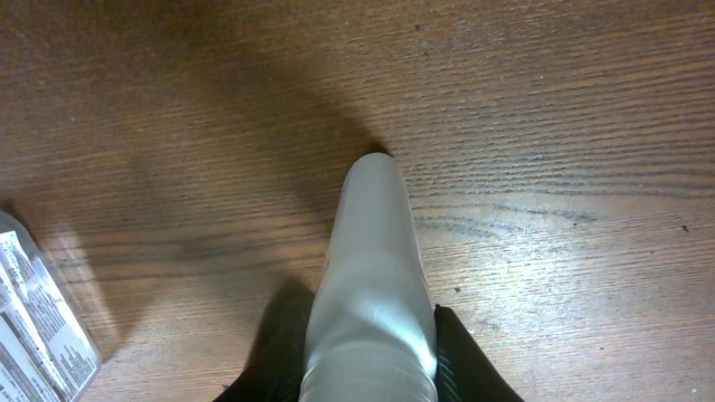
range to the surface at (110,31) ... 0.141 m
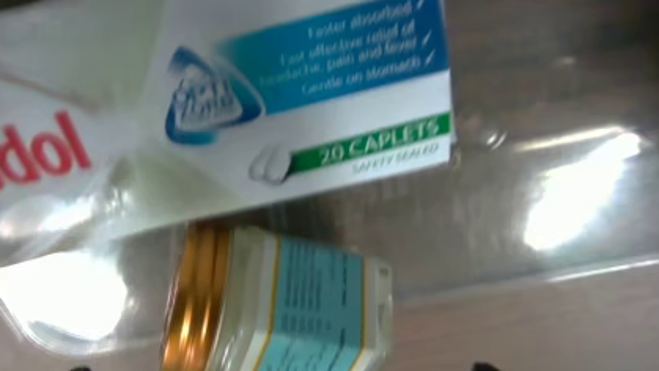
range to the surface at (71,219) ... 0.100 m
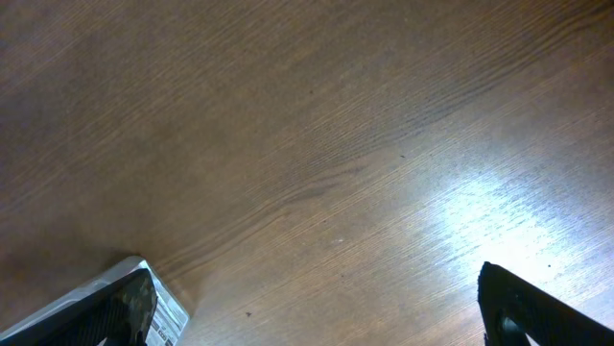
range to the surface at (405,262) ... 0.366 m
